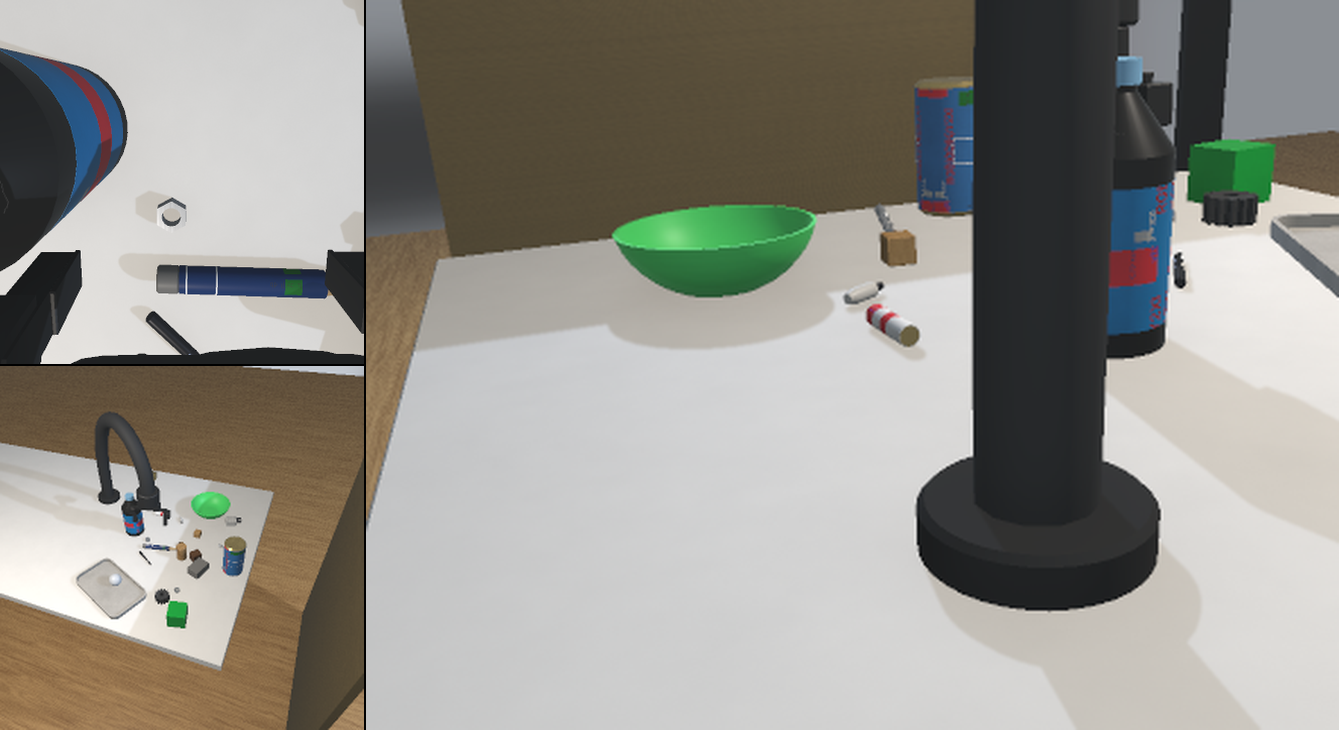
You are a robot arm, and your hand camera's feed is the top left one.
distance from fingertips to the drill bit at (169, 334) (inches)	4.2
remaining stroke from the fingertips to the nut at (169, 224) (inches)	3.0
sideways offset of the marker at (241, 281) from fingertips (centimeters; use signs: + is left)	-2.5
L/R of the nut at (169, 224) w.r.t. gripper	left
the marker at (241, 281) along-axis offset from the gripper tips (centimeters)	6.3
